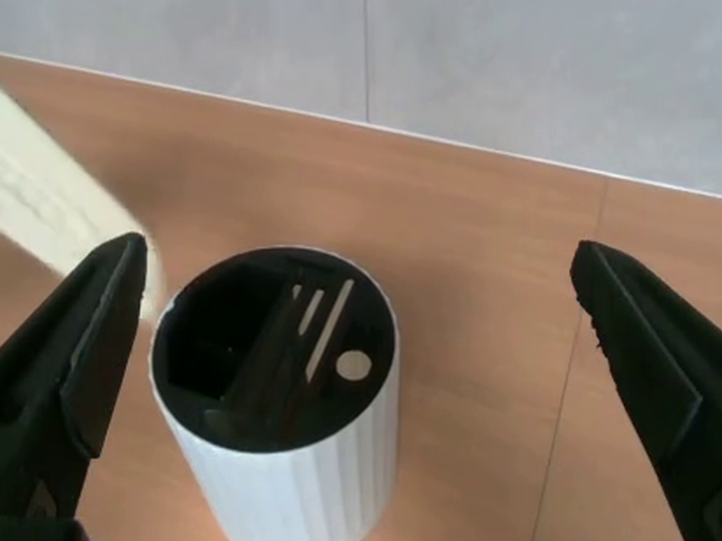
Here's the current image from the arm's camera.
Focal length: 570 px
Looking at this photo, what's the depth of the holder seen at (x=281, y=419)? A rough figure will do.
It's 30 cm away.
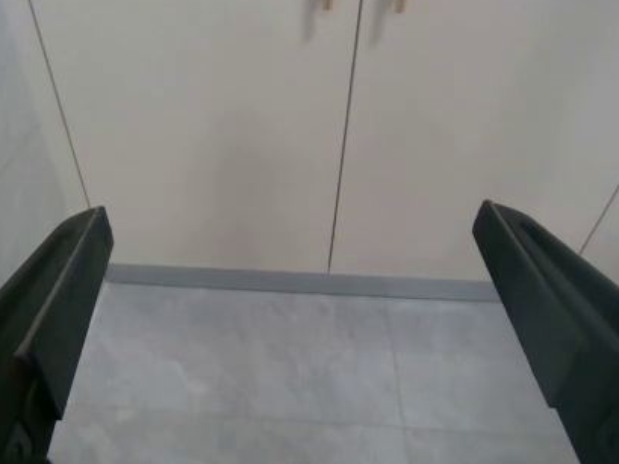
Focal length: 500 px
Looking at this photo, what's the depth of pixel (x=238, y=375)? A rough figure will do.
It's 89 cm away.
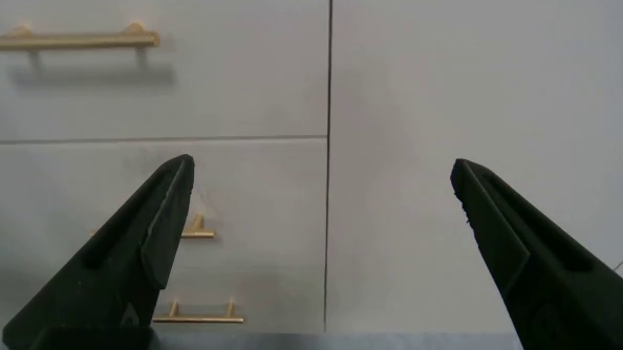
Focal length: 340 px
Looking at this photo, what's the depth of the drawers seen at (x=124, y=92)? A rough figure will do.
It's 32 cm away.
